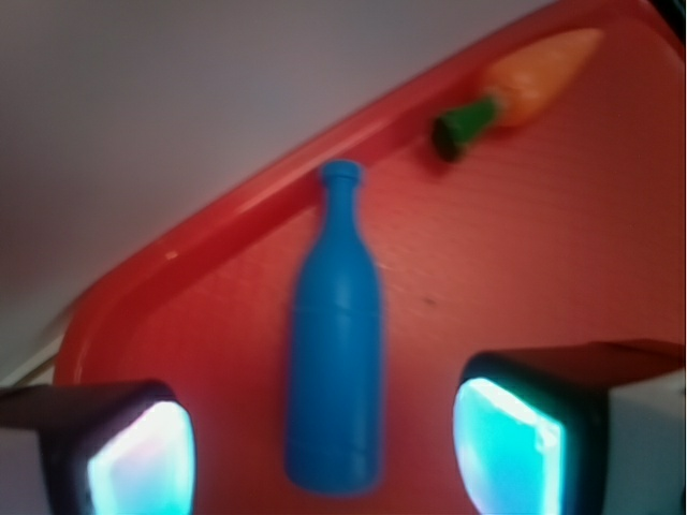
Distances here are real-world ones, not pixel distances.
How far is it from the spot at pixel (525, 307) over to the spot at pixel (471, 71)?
11.8 centimeters
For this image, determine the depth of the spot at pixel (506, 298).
16.3 centimeters
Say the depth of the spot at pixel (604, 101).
18.1 centimeters
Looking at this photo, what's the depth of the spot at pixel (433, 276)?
16.5 centimeters
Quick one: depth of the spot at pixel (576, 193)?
17.2 centimeters
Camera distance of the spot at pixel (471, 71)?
17.0 centimeters
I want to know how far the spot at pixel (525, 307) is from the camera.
16.3 centimeters
